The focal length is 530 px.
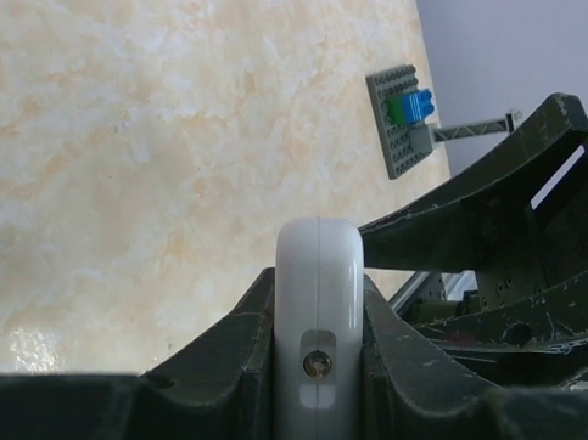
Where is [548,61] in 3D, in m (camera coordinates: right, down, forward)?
(0.375, -0.234, 0.754)

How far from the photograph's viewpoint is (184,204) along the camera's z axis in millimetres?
387

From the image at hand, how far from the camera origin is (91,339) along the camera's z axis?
0.321 meters

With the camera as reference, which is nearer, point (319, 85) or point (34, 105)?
point (34, 105)

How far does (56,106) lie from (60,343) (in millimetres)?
138

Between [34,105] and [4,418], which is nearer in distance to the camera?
[4,418]

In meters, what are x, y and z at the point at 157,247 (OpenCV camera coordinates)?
(-0.093, 0.019, 0.364)

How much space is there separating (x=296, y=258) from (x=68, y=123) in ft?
0.877

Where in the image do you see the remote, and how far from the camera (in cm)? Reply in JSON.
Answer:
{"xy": [317, 412], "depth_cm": 9.4}

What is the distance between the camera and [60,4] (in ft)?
1.050

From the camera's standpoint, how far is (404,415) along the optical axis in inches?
2.48

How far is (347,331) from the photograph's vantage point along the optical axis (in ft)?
0.316

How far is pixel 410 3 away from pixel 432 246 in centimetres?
61.7

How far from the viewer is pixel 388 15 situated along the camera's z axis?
689 millimetres

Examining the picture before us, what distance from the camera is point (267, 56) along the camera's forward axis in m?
0.475

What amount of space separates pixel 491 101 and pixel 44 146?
70.2 cm

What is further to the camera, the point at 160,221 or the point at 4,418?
the point at 160,221

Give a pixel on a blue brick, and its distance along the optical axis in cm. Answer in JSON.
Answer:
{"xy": [415, 105], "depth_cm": 63.0}

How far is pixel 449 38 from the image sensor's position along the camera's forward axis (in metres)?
0.822
